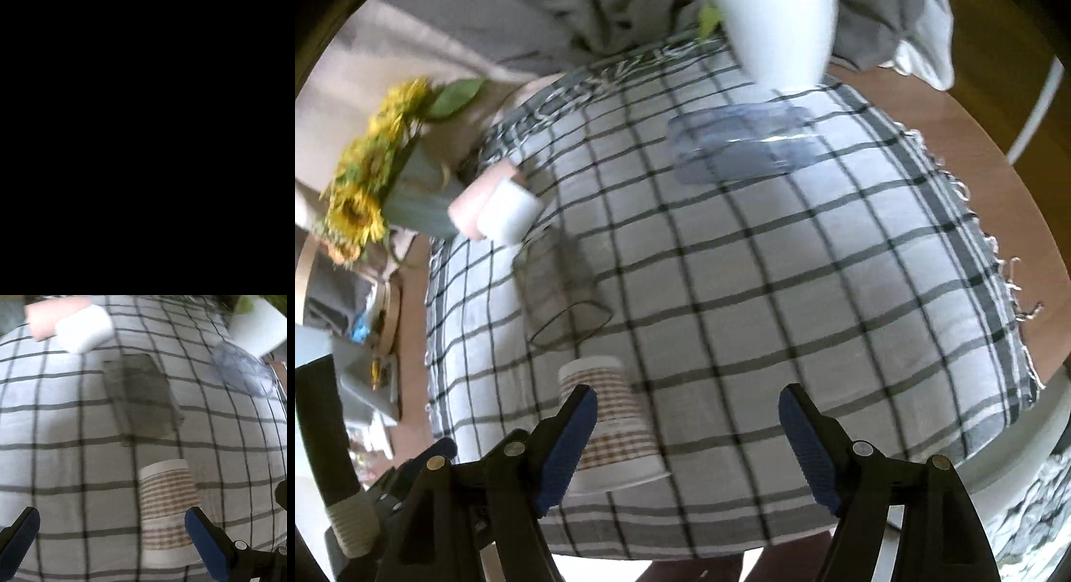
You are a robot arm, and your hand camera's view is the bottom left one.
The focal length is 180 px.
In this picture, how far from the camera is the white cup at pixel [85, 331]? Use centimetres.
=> ~19.9 centimetres
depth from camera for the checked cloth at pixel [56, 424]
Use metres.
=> ~0.196 metres
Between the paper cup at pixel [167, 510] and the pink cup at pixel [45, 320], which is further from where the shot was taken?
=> The pink cup
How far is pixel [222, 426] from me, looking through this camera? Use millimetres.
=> ~245 millimetres
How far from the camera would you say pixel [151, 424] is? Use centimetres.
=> ~22.0 centimetres
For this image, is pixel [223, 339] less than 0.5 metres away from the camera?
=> Yes
